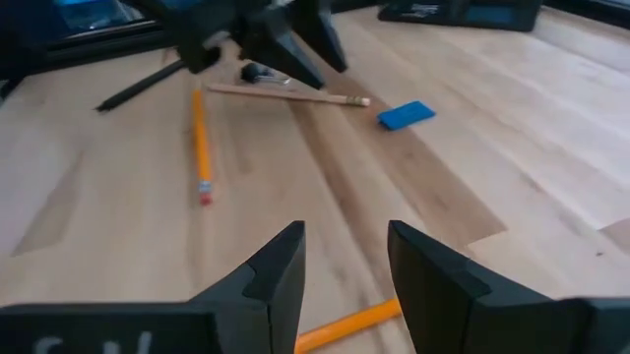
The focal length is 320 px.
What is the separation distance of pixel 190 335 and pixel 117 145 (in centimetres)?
31.3

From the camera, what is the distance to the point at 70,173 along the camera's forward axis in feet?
0.878

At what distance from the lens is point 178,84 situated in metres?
0.375

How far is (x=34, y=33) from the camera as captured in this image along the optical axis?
452mm

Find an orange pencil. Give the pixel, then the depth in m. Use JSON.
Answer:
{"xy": [346, 327], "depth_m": 0.152}

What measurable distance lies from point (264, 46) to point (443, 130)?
0.164 metres

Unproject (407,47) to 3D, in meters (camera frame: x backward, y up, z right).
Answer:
(-0.388, 0.157, 0.104)

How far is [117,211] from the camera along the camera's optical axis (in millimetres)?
229

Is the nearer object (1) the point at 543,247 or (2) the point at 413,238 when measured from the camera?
(2) the point at 413,238

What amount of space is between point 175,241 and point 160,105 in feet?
0.636

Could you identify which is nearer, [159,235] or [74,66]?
[159,235]

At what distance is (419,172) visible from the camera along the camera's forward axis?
22.9cm

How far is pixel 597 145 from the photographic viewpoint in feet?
0.763

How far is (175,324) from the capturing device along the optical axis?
0.115 ft

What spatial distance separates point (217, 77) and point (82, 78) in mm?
192

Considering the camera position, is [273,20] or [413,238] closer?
[413,238]

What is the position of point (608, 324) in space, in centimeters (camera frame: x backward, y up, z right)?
(-3.6, -1.7, 3.2)

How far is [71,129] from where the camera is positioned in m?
0.321
